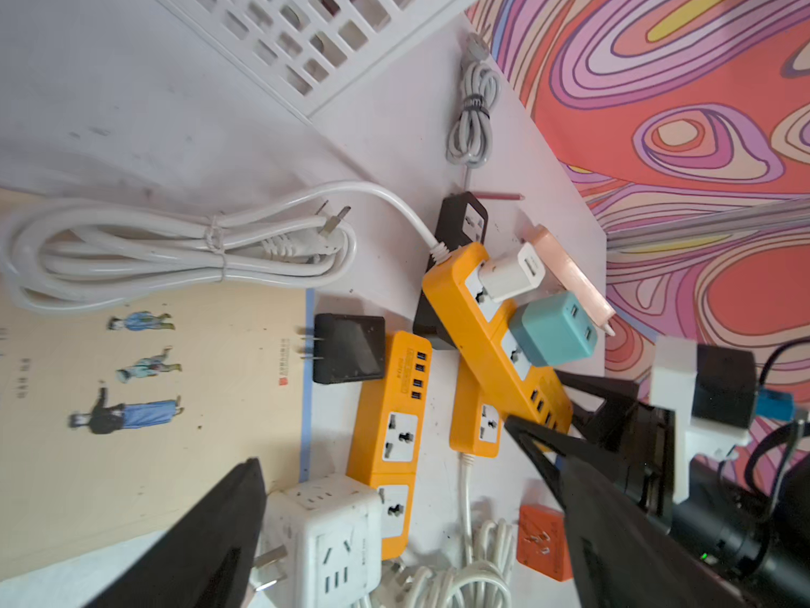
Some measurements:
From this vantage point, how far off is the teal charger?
25.3 cm
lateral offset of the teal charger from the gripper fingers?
Right: 10.0 cm
